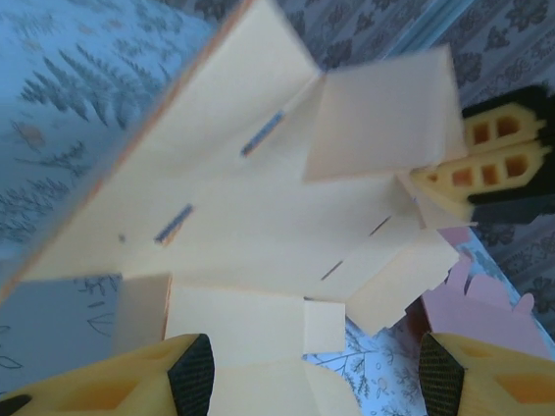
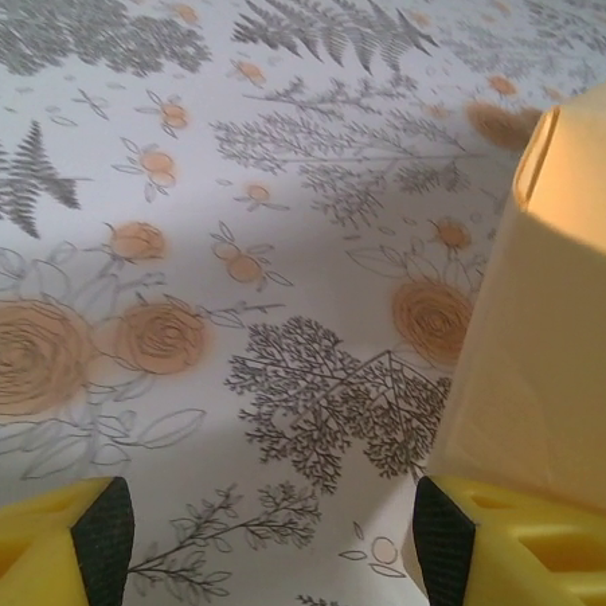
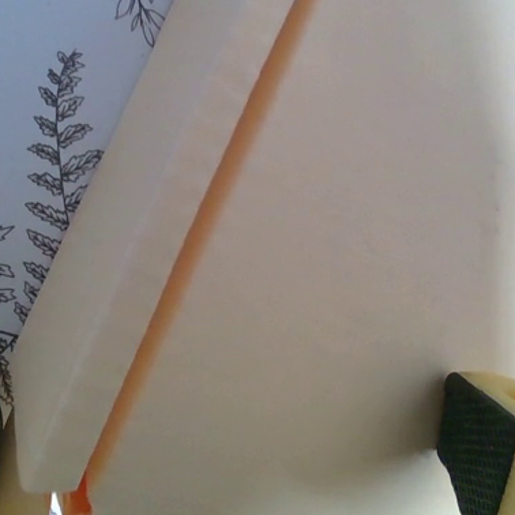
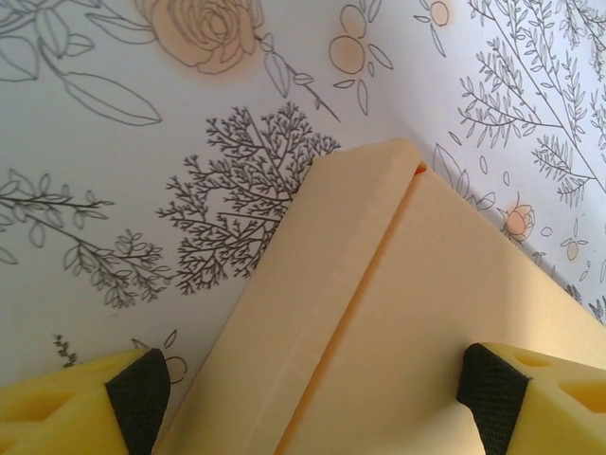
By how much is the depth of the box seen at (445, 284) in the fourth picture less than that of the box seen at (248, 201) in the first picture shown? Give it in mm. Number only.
59

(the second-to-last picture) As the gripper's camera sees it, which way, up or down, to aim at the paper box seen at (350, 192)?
up

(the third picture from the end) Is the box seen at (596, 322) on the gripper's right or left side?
right

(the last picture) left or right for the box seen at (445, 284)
right

